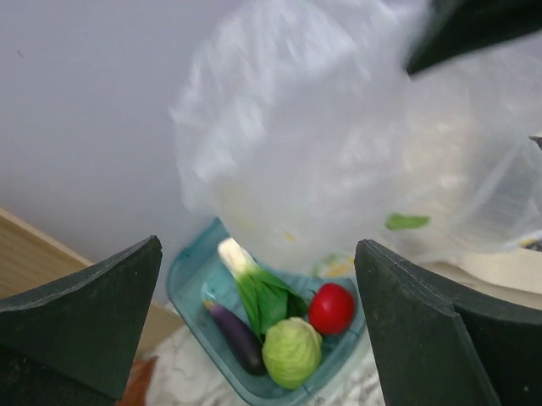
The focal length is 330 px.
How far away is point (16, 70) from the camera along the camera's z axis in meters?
0.38

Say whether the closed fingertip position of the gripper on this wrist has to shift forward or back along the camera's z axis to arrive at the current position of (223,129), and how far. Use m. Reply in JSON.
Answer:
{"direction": "forward", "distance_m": 0.058}

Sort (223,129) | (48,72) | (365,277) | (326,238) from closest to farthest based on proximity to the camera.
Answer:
(365,277), (223,129), (326,238), (48,72)

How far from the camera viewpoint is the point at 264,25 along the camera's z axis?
0.663 ft

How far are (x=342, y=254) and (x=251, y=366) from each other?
1.043 ft

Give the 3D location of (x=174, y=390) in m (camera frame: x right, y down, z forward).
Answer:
(-0.179, 0.332, 0.594)

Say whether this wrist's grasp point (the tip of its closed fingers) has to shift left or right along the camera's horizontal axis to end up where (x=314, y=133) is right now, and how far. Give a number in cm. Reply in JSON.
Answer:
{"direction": "right", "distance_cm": 3.3}

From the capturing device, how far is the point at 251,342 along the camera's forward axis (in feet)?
1.77

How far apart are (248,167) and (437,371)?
15.6 centimetres

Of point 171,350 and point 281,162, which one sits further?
point 171,350

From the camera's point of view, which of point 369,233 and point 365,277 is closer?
point 365,277

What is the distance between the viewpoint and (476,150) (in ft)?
0.81

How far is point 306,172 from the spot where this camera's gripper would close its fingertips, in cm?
9.1

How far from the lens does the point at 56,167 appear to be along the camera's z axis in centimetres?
44.9

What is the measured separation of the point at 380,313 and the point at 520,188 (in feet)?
0.70

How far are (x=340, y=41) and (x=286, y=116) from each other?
0.175ft

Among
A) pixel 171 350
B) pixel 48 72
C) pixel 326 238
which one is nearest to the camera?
pixel 326 238

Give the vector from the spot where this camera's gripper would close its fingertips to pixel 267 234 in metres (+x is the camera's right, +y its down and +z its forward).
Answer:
(0.002, 0.003, 0.112)

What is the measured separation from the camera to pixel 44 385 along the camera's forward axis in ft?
0.24

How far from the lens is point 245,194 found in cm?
22.6

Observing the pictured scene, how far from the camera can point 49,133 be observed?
16.84 inches

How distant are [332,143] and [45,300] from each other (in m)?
0.18

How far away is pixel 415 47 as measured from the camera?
0.20m

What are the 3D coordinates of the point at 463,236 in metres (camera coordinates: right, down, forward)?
(0.165, 0.026, 0.286)

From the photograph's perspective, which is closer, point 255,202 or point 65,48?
point 255,202

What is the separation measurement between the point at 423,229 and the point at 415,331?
0.22 metres

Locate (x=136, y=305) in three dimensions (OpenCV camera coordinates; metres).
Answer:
(-0.050, 0.036, 0.122)
